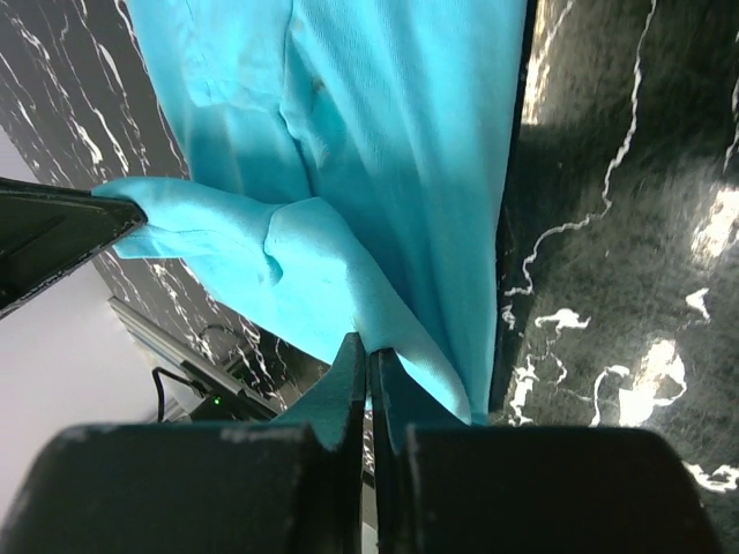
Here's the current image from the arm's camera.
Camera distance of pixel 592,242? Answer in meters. I'd say 0.156m.
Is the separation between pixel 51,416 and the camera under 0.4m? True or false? false
